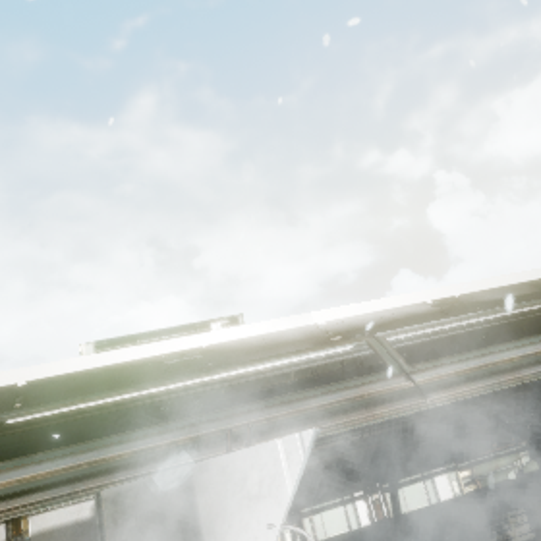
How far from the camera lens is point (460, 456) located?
13.4 m

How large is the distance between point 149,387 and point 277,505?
2.17m

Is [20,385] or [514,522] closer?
[20,385]

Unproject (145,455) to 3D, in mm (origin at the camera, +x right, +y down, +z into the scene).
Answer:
(-930, 1433, 4999)

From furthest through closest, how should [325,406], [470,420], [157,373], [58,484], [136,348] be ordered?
[470,420], [136,348], [157,373], [325,406], [58,484]

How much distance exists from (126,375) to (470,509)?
356 inches

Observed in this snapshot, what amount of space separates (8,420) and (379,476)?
896 cm

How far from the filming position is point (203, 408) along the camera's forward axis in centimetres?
989

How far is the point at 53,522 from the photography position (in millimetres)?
4500

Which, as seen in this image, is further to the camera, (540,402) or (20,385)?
(540,402)

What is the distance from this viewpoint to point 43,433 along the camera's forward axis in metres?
9.30

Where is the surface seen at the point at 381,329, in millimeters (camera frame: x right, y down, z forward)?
(1441, 765, 7771)

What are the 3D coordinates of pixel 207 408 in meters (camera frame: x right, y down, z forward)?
(-0.92, 2.16, 9.91)

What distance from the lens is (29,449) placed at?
9354mm

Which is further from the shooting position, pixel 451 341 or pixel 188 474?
pixel 451 341

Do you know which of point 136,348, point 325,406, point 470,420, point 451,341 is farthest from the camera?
point 470,420

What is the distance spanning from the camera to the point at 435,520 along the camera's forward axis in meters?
12.8

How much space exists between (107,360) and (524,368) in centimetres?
488

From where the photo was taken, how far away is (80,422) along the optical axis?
9380 millimetres

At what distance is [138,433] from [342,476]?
8594 mm

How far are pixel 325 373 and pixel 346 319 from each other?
7.96 feet

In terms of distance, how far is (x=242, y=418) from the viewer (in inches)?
209

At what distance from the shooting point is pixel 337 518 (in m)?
12.6
